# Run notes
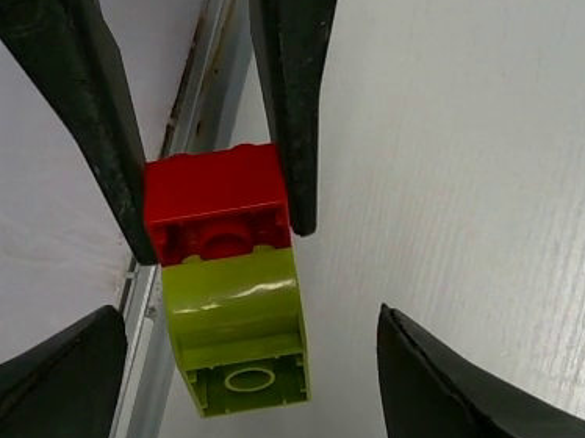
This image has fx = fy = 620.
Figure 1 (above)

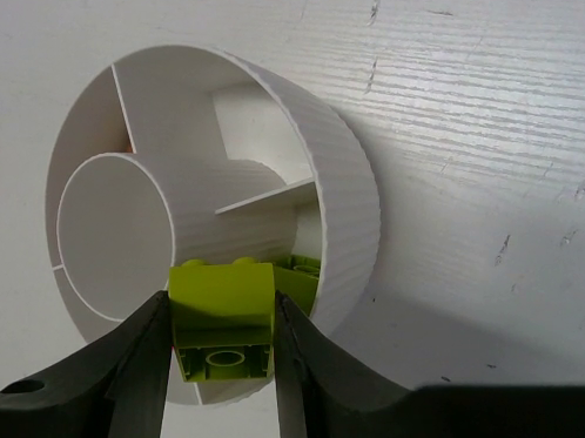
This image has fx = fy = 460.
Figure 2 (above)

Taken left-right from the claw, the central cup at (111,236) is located five centimetres left.
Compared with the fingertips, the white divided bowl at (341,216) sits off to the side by four centimetres right.
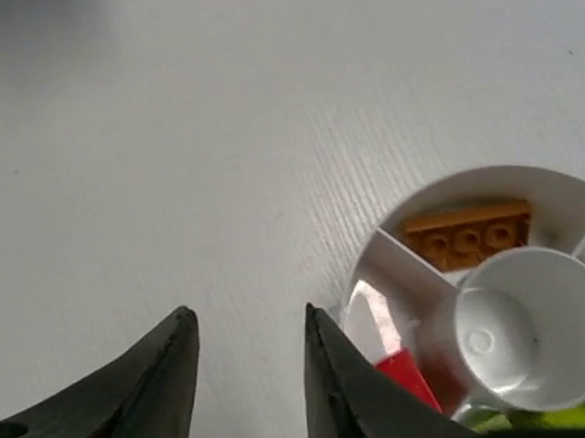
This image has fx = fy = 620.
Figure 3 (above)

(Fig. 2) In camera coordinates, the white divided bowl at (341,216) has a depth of sixteen centimetres.
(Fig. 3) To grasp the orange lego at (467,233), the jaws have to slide right.
